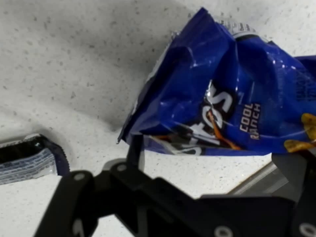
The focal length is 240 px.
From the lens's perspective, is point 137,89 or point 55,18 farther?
point 137,89

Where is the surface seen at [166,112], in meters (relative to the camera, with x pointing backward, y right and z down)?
(-0.120, 0.004, -0.003)

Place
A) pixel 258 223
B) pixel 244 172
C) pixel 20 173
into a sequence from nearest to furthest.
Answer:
1. pixel 258 223
2. pixel 20 173
3. pixel 244 172

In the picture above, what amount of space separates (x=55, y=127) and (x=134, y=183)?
4.85 inches

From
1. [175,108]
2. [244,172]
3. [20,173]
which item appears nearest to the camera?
[175,108]

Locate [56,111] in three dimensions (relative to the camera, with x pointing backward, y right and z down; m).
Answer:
(-0.186, -0.078, -0.006)

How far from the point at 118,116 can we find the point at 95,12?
0.260 feet

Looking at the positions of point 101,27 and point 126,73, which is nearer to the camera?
point 101,27

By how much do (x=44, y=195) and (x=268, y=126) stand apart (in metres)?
0.229

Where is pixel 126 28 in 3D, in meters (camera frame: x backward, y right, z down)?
(-0.150, -0.019, -0.056)

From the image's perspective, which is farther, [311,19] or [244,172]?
[244,172]

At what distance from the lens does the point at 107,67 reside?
166 millimetres

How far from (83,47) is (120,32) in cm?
2.6

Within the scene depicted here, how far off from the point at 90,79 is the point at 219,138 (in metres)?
0.100

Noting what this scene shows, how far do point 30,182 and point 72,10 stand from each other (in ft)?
0.573

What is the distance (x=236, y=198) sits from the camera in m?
0.093

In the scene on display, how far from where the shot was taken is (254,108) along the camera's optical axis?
0.381ft

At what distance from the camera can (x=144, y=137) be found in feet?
0.458

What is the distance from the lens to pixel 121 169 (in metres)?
0.110

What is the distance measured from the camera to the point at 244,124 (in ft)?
0.390

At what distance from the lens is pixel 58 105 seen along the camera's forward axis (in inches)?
7.21

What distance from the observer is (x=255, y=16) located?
0.486ft

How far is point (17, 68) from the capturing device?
16.3 centimetres
